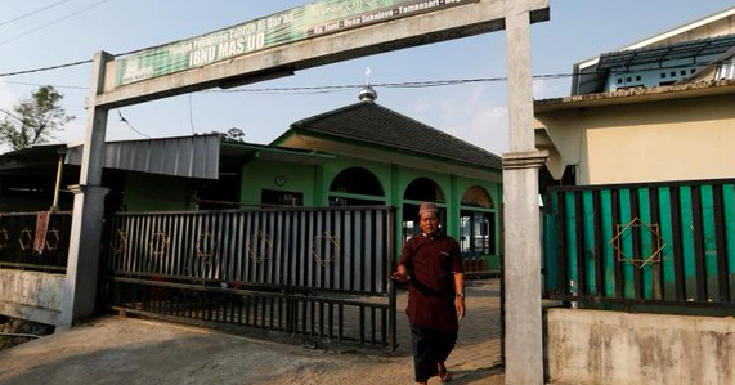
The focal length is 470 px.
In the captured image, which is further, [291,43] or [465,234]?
[465,234]

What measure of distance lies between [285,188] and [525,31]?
865 cm

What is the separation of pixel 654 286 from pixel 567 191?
41.1 inches

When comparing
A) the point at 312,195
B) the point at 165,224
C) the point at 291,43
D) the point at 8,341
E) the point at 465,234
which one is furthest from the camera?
the point at 465,234

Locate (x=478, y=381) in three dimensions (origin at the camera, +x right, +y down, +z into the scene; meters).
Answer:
(1.03, 1.76, 4.32)

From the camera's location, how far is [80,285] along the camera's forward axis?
25.3 ft

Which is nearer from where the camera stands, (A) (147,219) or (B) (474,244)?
(A) (147,219)

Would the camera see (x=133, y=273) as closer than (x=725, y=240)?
No

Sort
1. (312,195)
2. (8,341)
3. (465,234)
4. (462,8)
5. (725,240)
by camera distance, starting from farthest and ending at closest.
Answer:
(465,234) → (312,195) → (8,341) → (462,8) → (725,240)

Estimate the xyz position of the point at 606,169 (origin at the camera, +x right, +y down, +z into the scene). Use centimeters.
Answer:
(287, -28, 555)

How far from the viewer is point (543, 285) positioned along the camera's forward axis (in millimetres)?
4275

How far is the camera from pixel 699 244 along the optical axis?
12.0 ft

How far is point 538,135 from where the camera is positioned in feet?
20.7

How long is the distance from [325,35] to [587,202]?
3598mm

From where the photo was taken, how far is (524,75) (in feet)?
14.2

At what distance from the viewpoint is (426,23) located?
501cm

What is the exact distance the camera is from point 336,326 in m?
7.22

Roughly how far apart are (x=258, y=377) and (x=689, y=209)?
431 centimetres

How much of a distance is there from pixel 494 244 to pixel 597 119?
510 inches

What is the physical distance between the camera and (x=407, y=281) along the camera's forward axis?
13.7 ft

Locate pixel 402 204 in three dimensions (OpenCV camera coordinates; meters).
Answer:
(1.08, 0.36, 14.41)

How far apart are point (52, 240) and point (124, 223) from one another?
5.65 ft

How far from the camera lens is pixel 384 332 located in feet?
17.5
